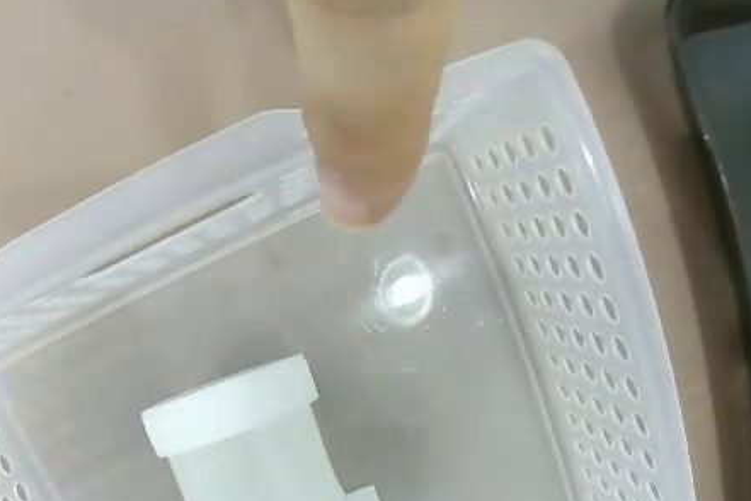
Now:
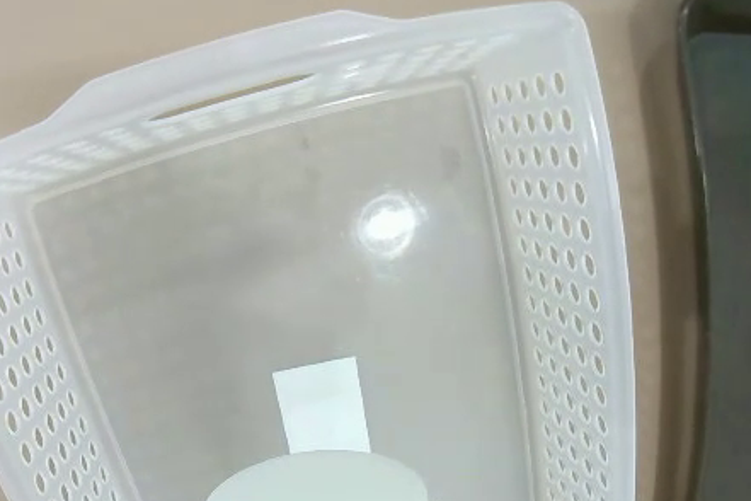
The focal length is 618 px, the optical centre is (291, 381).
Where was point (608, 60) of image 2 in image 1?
[599, 90]
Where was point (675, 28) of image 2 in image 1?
[664, 38]
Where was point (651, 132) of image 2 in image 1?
[661, 161]
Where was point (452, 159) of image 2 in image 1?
[444, 244]
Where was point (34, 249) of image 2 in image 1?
[6, 419]
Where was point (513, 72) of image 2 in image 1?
[493, 132]
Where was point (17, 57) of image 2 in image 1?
out of view
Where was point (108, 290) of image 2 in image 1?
[91, 453]
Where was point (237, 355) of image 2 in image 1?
hidden
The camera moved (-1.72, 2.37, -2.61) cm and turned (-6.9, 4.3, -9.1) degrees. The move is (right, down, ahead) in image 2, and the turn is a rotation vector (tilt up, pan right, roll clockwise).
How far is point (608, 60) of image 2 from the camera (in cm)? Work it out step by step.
In image 1: (599, 90)
Lens distortion: too large to triangulate
Depth by eye: about 21.4 cm
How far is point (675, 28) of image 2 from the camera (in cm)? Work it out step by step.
In image 1: (664, 38)
Lens distortion: too large to triangulate
Depth by eye: about 20.7 cm
